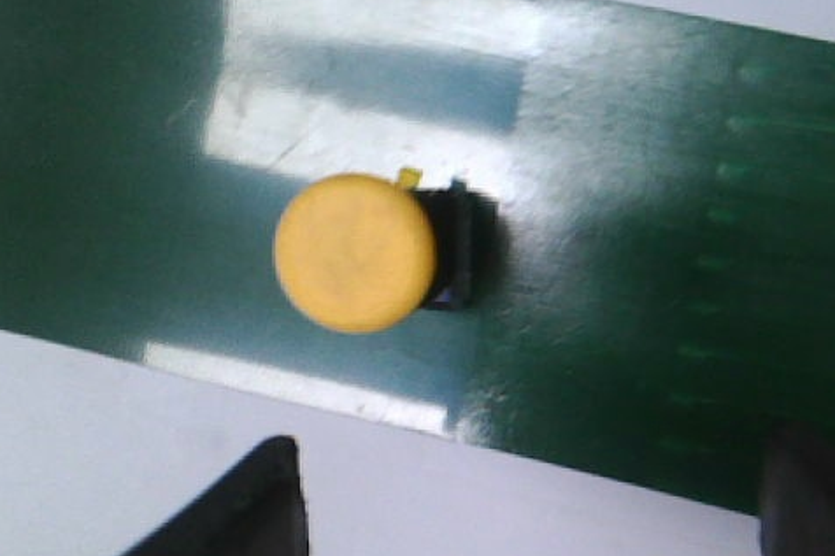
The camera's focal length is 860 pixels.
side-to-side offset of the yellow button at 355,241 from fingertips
Left: 1.3 in
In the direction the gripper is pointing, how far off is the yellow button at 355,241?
1.8 in
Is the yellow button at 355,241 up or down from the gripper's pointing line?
Up
